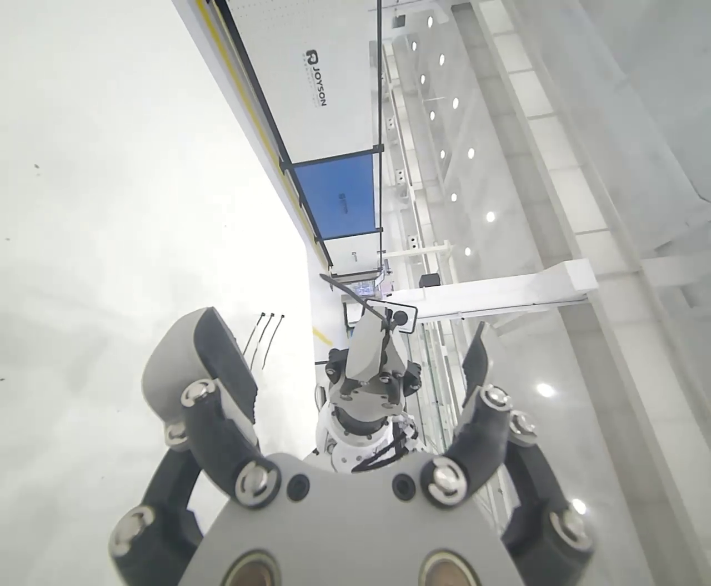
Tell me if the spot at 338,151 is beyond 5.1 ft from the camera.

yes

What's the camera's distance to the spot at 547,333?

11 ft

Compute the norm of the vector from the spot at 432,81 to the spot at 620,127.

12 ft

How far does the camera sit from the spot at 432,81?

16 ft

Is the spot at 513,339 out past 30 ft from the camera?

no

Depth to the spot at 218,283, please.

1 ft

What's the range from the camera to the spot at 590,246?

8 ft

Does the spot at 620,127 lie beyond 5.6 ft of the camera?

yes

